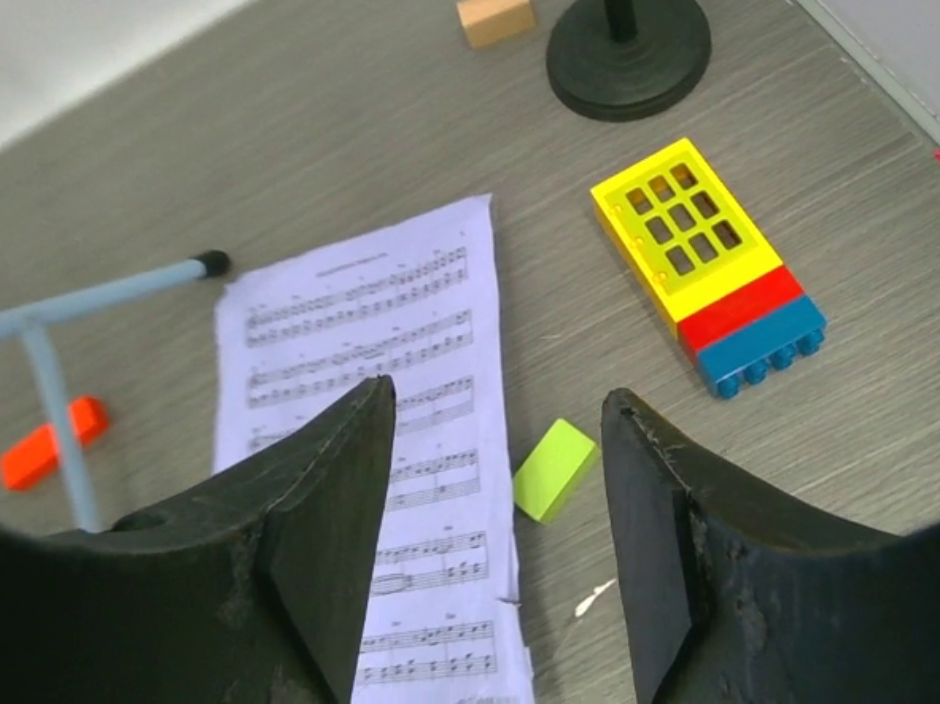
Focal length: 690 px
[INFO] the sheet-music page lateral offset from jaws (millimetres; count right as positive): -79
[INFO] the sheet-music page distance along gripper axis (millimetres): 203
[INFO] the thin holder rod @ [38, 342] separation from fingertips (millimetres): 312
